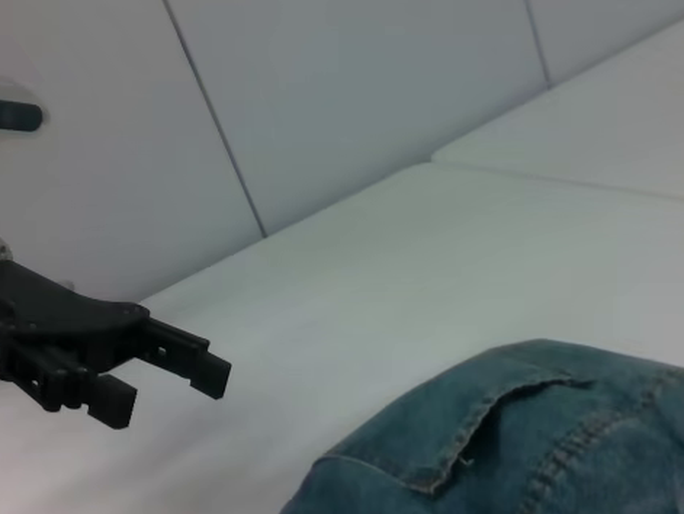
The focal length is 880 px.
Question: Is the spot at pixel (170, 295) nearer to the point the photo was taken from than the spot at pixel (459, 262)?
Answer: No

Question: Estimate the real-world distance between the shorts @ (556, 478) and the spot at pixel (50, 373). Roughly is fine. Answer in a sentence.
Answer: The shorts @ (556, 478) and the spot at pixel (50, 373) are 24 cm apart.

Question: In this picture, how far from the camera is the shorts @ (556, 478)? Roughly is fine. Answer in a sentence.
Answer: The shorts @ (556, 478) have a depth from the camera of 38 cm.

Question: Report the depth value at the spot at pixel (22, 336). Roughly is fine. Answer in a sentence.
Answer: The scene depth at the spot at pixel (22, 336) is 43 cm.

